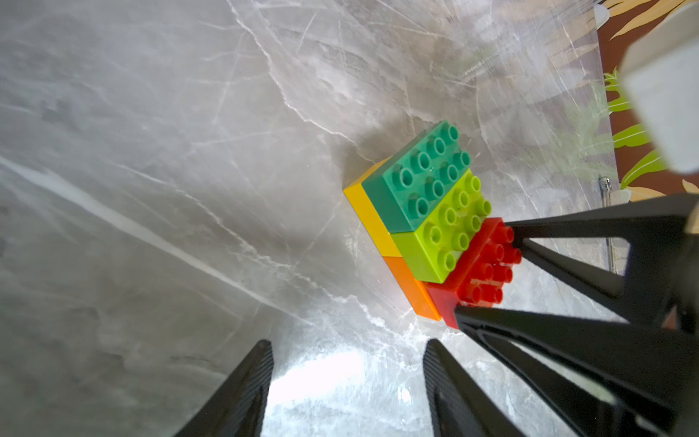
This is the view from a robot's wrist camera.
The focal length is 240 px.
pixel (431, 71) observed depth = 20.5cm
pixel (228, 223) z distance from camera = 11.5cm
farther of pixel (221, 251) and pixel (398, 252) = pixel (398, 252)
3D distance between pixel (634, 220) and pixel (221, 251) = 18.5cm
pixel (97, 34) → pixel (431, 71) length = 20.6cm
